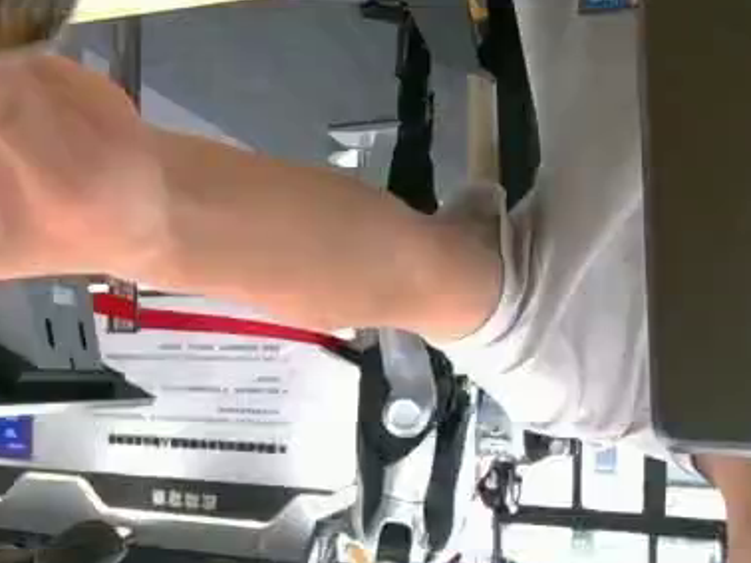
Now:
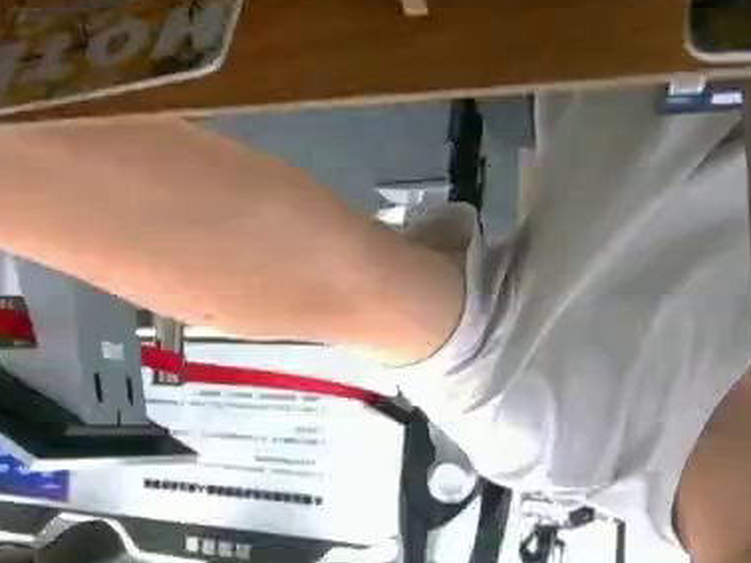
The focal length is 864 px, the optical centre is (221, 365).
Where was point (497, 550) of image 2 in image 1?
[454, 484]
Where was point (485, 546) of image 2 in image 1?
[441, 479]
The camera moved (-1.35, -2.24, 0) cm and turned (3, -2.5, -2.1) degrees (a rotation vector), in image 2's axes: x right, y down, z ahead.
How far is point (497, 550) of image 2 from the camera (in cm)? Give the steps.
Match in image 1: (454, 484)
Lens distortion: small
Corrected for the turn = (454, 484) rotated by (-3, 2.5, 2.1) degrees = (492, 542)
Disparity in y = 542 - 550 = -8 px, too small to triangulate
Estimated depth ≈ 193.2 cm
